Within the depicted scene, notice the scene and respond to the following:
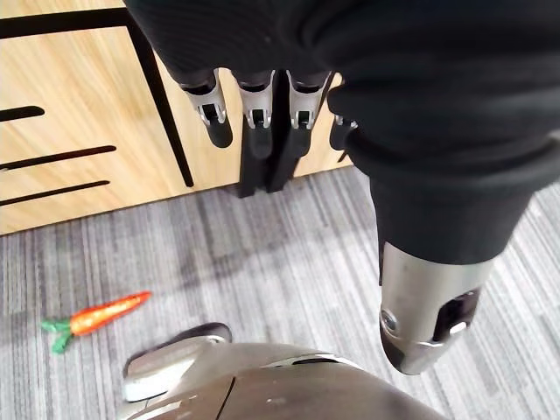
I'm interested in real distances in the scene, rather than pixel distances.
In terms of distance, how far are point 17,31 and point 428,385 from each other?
2.760 feet

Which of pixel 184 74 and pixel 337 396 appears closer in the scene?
pixel 184 74

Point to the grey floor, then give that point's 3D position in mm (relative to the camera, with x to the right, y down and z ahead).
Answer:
[289, 263], at (6, 109, 637)

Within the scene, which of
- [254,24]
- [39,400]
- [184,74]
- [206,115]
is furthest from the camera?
[39,400]

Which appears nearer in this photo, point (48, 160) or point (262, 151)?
point (262, 151)

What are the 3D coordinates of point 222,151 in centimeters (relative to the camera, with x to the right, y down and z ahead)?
(-11.6, -12.1, 48.0)

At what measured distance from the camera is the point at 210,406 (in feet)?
0.62

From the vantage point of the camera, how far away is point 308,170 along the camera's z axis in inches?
26.30

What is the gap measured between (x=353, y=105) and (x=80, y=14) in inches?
11.06

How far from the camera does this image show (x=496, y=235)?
0.07m

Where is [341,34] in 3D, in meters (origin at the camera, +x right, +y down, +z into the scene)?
(0.011, -0.037, 0.054)

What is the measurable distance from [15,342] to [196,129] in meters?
0.54

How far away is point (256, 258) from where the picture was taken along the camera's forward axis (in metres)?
0.63

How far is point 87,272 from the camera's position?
55.9 cm

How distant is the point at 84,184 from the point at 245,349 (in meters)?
0.37

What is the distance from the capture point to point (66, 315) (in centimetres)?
52.5

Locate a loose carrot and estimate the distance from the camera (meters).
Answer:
(99, 318), 0.512 meters

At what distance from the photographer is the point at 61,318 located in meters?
0.52

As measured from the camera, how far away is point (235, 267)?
2.008ft
